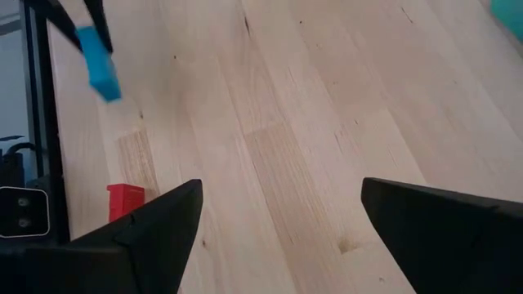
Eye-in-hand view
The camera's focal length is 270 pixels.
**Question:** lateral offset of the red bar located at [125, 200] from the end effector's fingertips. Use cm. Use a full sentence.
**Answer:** With respect to the gripper tips, the lateral displacement of the red bar located at [125, 200] is 12.5 centimeters left.

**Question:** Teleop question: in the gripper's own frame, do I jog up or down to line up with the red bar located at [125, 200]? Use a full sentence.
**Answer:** In the gripper's frame, the vertical direction toward the red bar located at [125, 200] is down.

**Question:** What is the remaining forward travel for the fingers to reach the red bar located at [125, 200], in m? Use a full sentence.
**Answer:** In the gripper's forward direction, the gap from the tips to the red bar located at [125, 200] measures 0.097 meters.

